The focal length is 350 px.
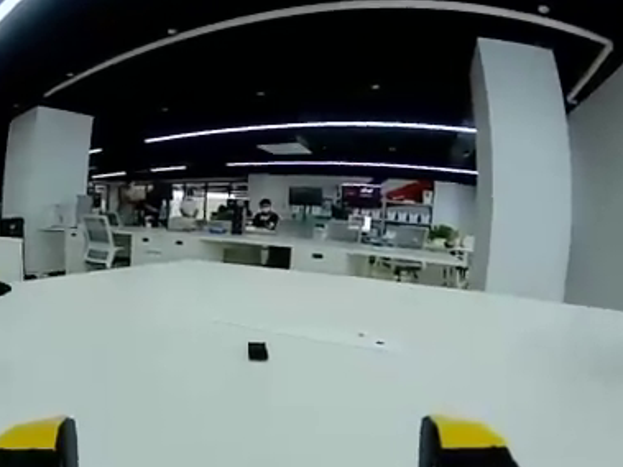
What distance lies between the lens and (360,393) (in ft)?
0.906

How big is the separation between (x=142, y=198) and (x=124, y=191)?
0.336m

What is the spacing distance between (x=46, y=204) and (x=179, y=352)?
493.0 centimetres

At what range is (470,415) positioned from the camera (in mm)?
239

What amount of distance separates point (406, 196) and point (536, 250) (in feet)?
10.093

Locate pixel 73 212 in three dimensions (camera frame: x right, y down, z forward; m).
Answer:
(-2.860, -0.333, 3.516)

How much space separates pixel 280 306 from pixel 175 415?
372mm

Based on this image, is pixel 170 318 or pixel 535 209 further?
pixel 535 209

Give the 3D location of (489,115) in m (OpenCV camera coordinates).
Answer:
(1.392, -0.922, 2.328)

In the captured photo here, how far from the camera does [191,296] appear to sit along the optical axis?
1.923 feet

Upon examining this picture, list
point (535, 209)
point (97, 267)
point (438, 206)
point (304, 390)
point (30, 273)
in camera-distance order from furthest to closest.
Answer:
point (438, 206) → point (30, 273) → point (97, 267) → point (535, 209) → point (304, 390)

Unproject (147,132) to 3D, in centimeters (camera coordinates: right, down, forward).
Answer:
(-253.4, -169.0, 494.9)

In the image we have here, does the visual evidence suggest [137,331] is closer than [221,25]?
Yes

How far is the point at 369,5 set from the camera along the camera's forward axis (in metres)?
2.256

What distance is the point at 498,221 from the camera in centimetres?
231.0

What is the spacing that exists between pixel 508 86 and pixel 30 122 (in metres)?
5.681

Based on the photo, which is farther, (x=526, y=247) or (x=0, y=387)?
(x=526, y=247)

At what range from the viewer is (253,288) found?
2.348 feet

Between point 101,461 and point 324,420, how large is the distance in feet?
0.518

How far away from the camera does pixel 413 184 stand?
5.202 meters

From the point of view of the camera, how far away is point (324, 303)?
2.070ft

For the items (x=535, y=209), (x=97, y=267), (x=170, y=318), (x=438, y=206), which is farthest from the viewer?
(x=438, y=206)

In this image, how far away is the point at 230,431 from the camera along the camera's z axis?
200mm
